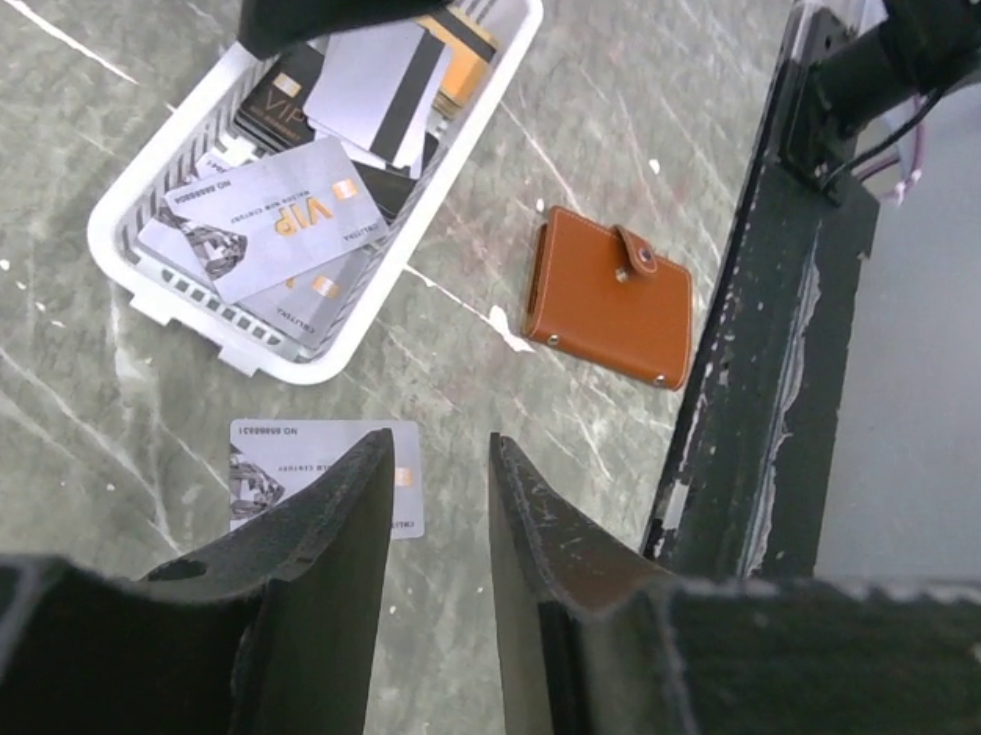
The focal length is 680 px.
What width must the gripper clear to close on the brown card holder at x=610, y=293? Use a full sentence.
Measured across, the brown card holder at x=610, y=293 comes to 7.6 centimetres.
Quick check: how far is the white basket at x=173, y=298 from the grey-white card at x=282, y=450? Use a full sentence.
From the white basket at x=173, y=298 to the grey-white card at x=282, y=450 it is 8.1 centimetres.
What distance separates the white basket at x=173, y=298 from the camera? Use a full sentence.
In this image, the depth of the white basket at x=173, y=298 is roughly 24.4 centimetres.
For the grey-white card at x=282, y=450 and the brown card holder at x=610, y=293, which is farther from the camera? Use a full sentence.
Between the grey-white card at x=282, y=450 and the brown card holder at x=610, y=293, the greater distance from the camera belongs to the brown card holder.
